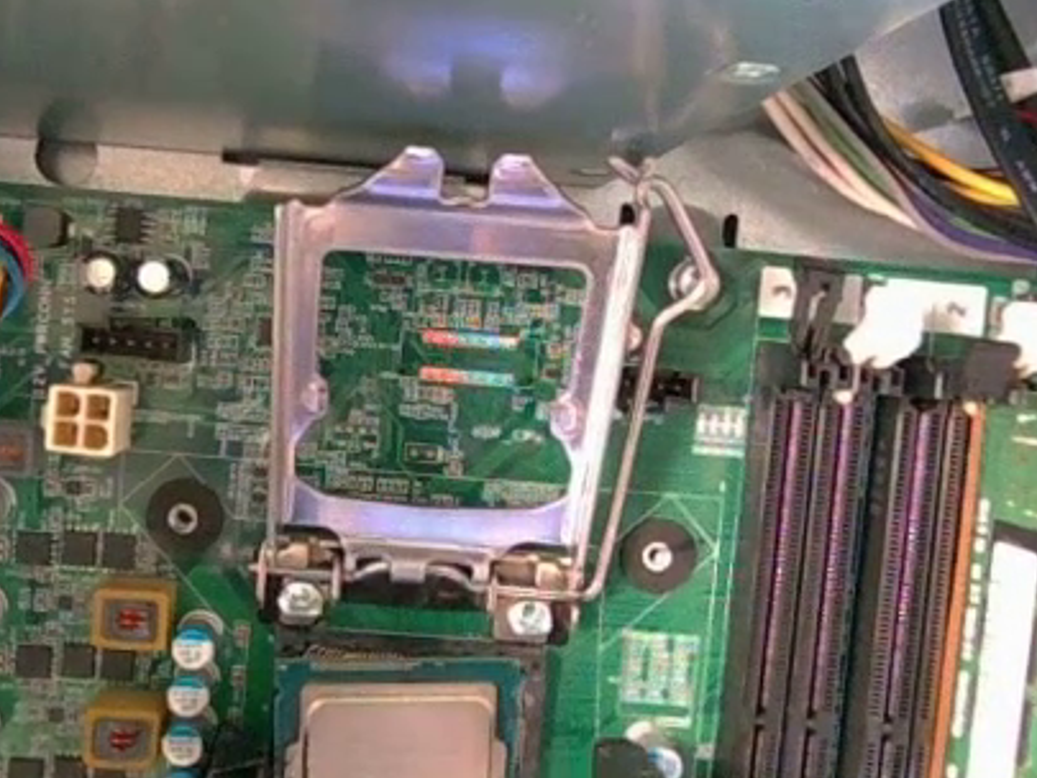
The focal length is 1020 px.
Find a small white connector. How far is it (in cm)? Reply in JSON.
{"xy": [1033, 326], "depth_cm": 14.4}
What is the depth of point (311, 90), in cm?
11.6
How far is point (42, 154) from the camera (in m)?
0.168
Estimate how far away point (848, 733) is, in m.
0.163
